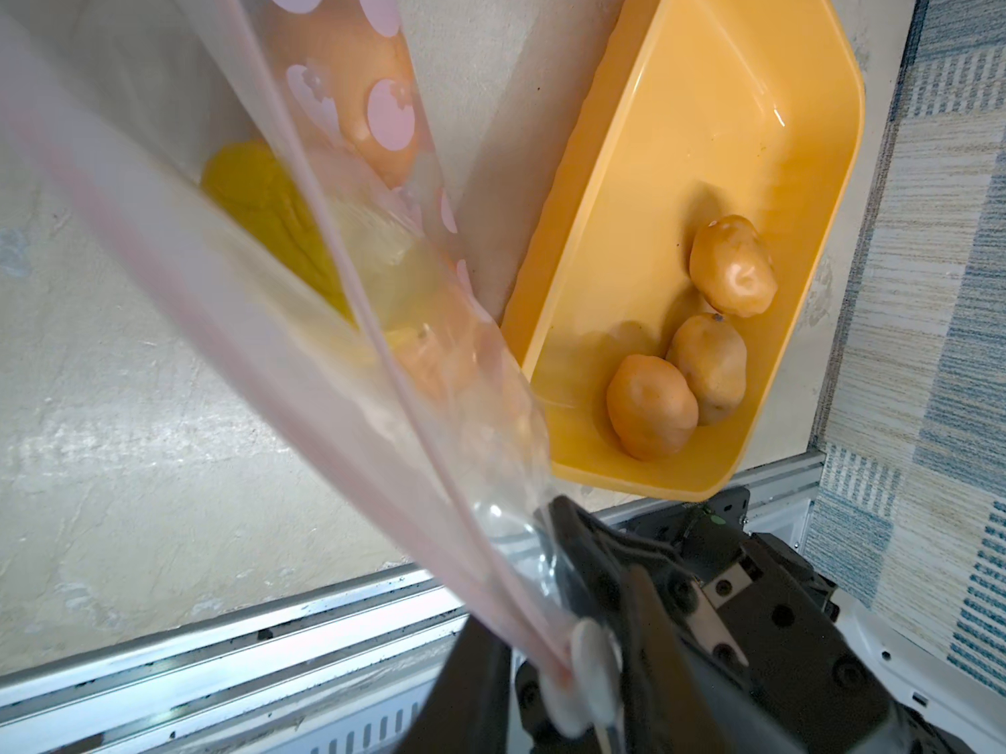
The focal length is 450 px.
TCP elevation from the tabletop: 0.206 metres
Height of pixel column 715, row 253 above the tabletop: 0.050 metres
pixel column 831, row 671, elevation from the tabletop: 0.233 metres
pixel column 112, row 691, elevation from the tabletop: 0.000 metres
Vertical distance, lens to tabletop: 0.269 metres
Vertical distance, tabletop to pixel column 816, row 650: 0.227 metres
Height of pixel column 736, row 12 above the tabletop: 0.026 metres
